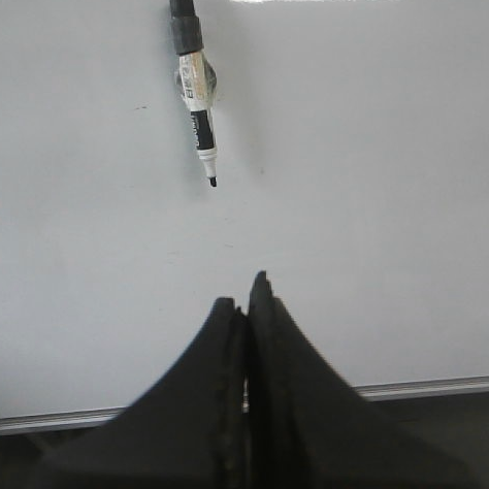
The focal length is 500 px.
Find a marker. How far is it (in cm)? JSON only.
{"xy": [195, 87], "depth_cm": 35.7}
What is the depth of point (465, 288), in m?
0.46
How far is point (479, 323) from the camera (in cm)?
47.5
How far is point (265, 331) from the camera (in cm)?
10.2
